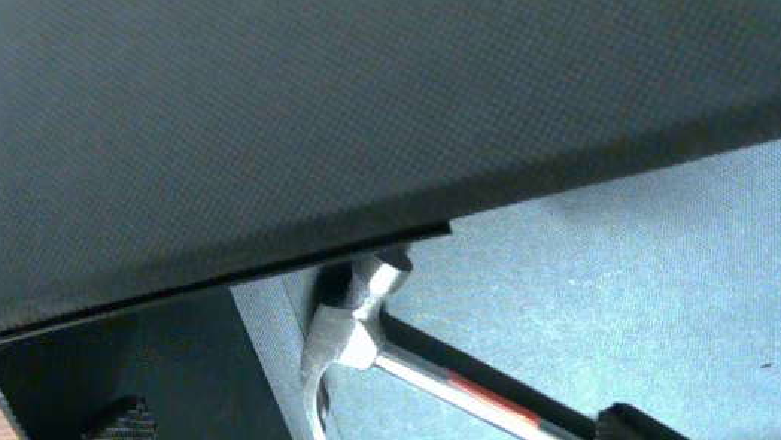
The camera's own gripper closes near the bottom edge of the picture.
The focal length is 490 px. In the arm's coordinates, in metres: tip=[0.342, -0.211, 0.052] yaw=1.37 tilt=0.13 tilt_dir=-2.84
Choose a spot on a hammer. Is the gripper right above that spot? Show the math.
Hammer: pixel (346, 342)
Spot straight below the gripper: (386, 304)
Gap right in the image ≈ -0.013 m
Gap up in the image ≈ -0.013 m
Image right, in the arm's axes = (cos(yaw), sin(yaw)) = (cos(1.37), sin(1.37)) = (0.199, 0.980)
Image up, in the arm's axes = (-sin(yaw), cos(yaw)) = (-0.980, 0.199)
Move = gap right · image right + gap up · image up = -0.013 · (0.199, 0.980) + (-0.013) · (-0.980, 0.199) = (0.010, -0.015) m
Goal = tip + move = (0.342, -0.211) + (0.010, -0.015) = (0.352, -0.226) m
Length of the move = √(0.010² + (-0.015)²) = 0.018 m
Lined up (within 0.02 m)? 0.018 < 0.02, so yes
